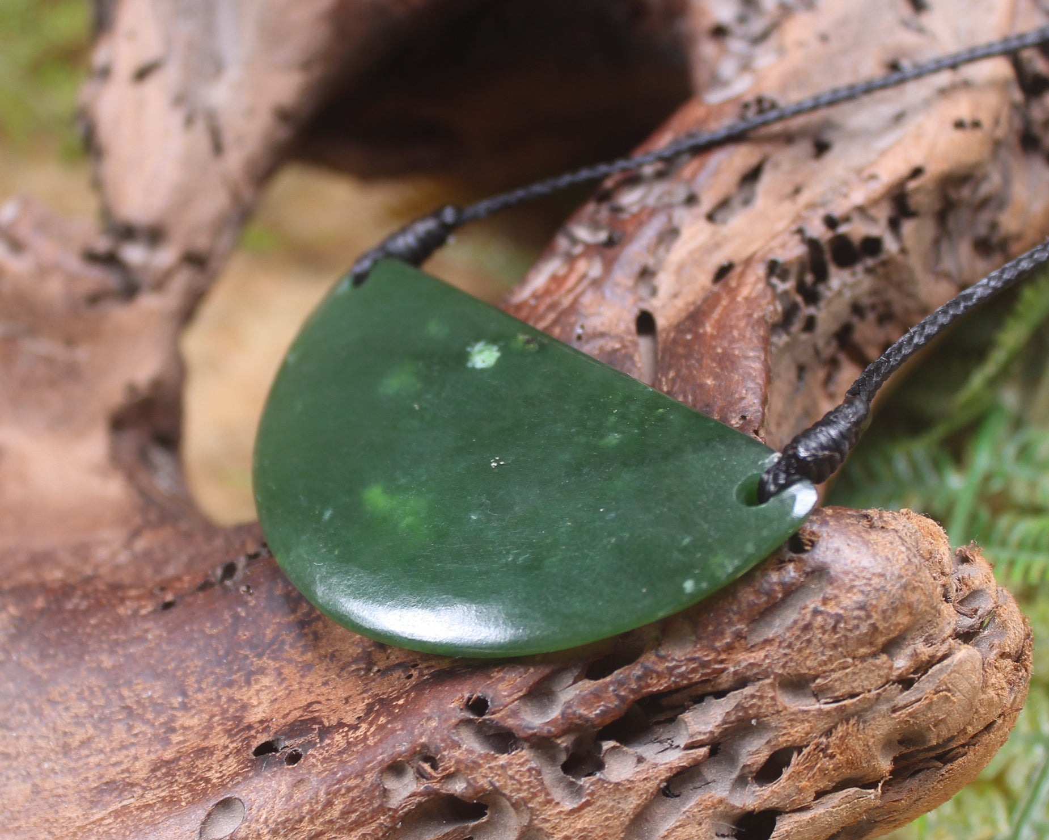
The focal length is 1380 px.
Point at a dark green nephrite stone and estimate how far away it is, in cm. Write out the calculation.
Location: (493, 479)
Endpoints: (262, 420), (774, 546)
Size in pixels = √((774 - 262)² + (546 - 420)²) = 527 px
Physical size ≈ 4.5 cm
Distance from the camera = focal length × physical size / size in pixels = 1380 × 4.5 / 527 = 11.8 cm
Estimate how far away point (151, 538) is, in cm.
15.0
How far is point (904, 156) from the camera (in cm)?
14.4
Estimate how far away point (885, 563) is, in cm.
10.9
